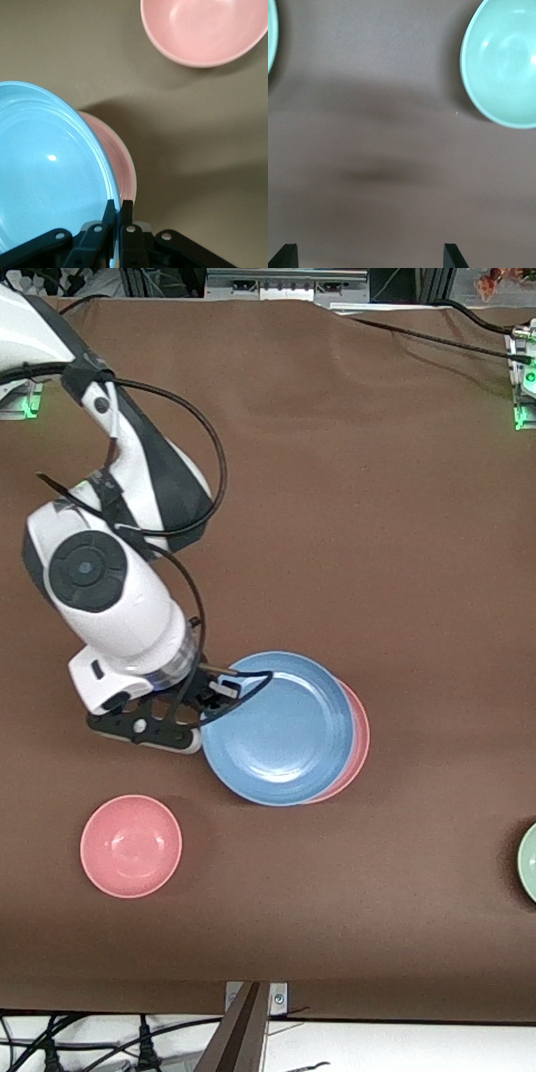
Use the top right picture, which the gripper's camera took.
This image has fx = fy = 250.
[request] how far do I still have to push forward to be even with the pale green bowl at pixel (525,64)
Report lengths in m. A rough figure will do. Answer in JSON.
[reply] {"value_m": 0.11}
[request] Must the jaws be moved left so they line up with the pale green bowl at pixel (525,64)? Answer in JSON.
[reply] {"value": false}
